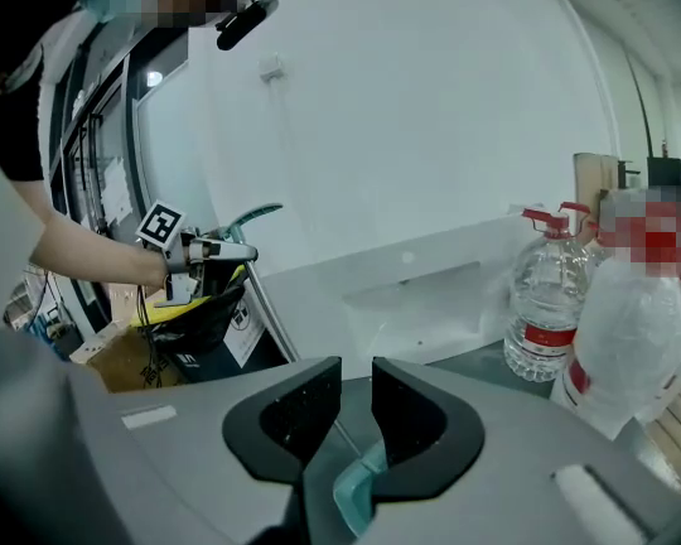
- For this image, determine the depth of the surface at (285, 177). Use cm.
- 63.9 centimeters
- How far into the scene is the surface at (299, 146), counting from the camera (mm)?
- 597 millimeters
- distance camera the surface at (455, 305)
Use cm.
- 56.7 centimeters
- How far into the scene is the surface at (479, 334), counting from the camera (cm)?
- 60.2 centimeters
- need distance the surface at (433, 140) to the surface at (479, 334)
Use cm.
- 74.4 centimeters
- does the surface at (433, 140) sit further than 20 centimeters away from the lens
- yes
